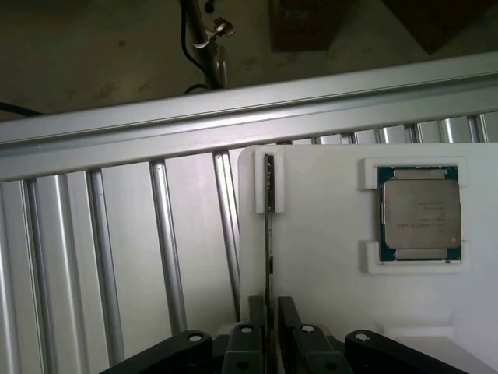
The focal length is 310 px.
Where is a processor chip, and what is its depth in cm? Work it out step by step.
Pixel: (421, 212)
Edge pixels: (419, 167), (421, 258)
Size in pixels = √((421 - 419)² + (258 - 167)²) = 91 px
Actual size ≈ 5.1 cm
Depth = focal length · actual size / size in pixels = 310 · 5.1 / 91 = 17.4 cm
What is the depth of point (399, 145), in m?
0.183
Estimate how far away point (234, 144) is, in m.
0.189
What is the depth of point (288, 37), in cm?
98.8
